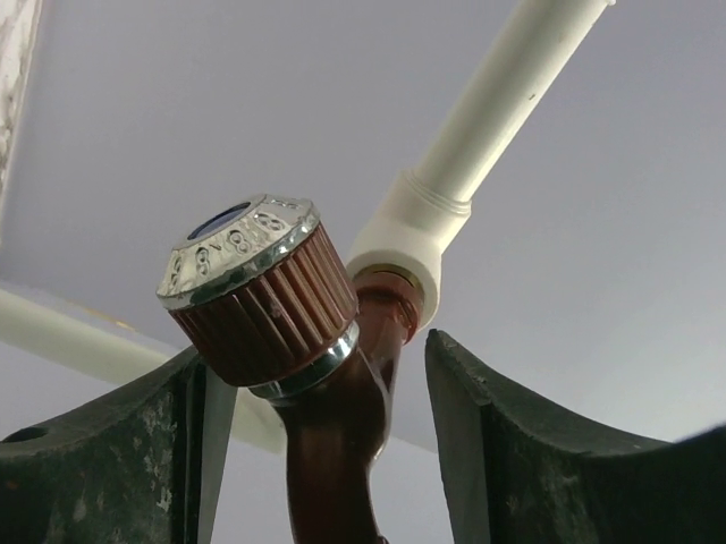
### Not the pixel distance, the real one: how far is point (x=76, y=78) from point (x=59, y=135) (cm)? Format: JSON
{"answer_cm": 7.4}

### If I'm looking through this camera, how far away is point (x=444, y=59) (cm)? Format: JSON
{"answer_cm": 53.5}

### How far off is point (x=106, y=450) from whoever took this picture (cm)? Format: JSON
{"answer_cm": 6.7}

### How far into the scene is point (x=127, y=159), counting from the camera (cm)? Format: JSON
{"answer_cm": 59.2}

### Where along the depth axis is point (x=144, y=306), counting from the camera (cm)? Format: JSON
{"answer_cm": 68.3}

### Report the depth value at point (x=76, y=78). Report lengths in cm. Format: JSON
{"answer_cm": 55.4}

